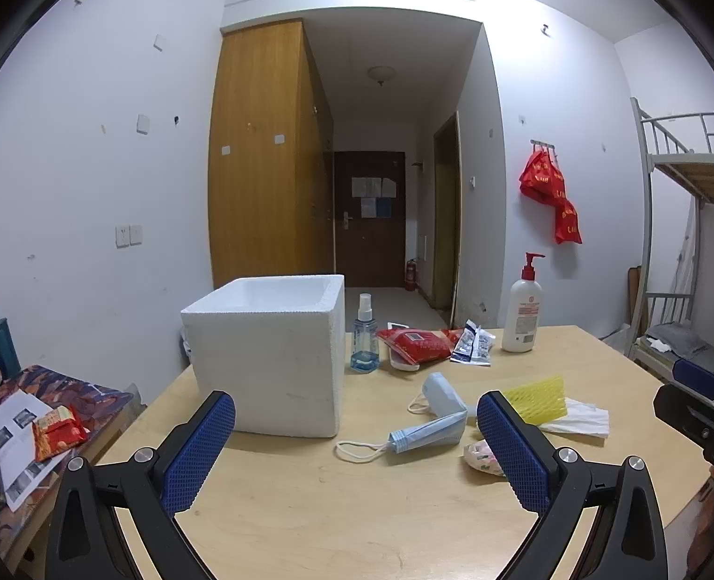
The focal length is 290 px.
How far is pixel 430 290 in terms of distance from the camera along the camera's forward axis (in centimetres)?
339.8

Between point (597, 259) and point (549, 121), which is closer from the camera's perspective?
point (549, 121)

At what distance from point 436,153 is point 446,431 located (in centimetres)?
321.3

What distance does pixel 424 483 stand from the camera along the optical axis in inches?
9.28

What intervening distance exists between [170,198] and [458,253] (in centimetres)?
223.6

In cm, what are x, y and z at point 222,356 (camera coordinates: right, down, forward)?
(-14.6, 7.1, 28.4)

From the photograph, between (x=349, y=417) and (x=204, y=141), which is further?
(x=204, y=141)

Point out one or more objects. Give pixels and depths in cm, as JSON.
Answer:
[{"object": "table", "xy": [354, 521], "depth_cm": 19.3}]

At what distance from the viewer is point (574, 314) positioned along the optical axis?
1.664m

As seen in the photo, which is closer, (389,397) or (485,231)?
(389,397)

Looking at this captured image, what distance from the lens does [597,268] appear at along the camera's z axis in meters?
1.589

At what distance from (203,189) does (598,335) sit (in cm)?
308.5

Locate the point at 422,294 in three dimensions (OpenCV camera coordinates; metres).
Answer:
(0.891, 0.059, 3.858)

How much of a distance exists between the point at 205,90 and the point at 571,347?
7.212ft

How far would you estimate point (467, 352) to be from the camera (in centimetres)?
49.9

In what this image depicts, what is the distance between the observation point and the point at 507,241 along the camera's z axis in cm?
157.2

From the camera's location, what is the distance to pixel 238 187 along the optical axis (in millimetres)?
1610

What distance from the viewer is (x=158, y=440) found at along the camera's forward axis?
0.268 meters
